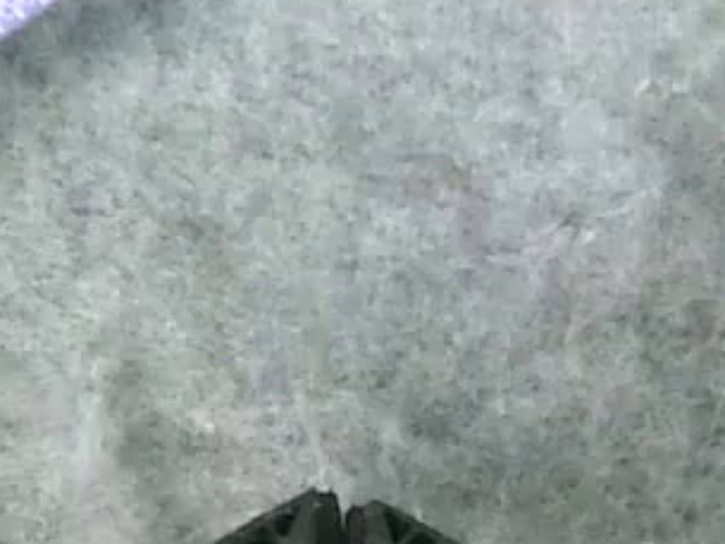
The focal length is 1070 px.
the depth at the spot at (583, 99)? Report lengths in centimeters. Roughly 14.8 cm
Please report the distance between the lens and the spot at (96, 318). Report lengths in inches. Roughly 5.8 in
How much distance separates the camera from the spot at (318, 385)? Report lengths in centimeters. Roughly 14.3 cm
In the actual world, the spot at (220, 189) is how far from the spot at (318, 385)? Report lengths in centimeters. Roughly 3.0 cm
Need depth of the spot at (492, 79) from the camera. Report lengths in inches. Roughly 5.9 in
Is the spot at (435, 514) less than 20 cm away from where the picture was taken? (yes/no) Yes
